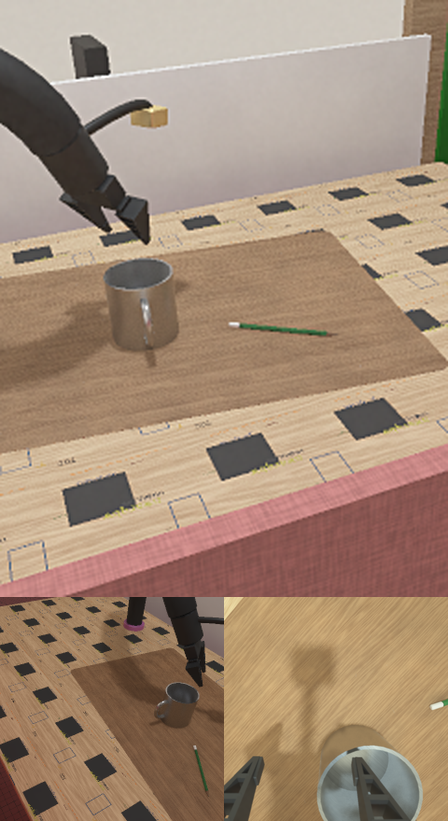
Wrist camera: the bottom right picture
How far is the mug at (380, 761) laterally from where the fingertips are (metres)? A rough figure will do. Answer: right: 0.08
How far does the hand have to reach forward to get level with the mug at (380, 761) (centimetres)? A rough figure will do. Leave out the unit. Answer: 7
